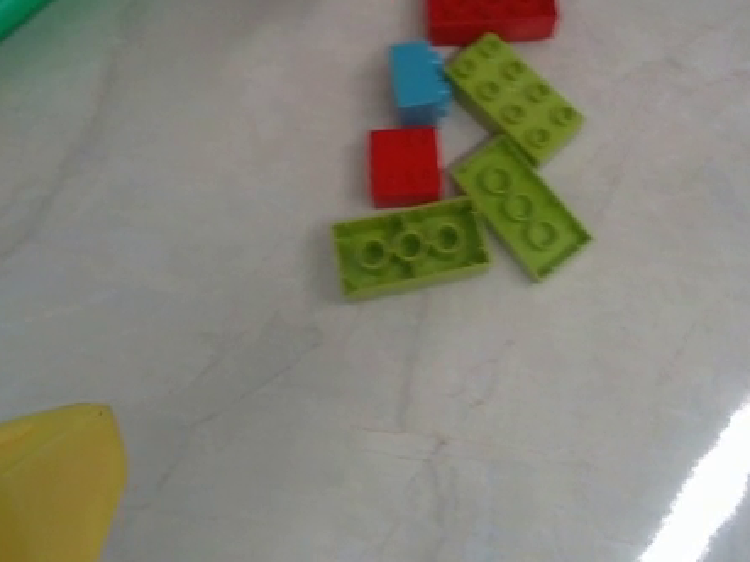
Which way — right or left — should the gripper move to back off from the lime green lego at pixel (498, 85)?
Left

Tell me if the light-blue lego at pixel (422, 92) is on the left or right side of the fingertips as seen in the image.
Left

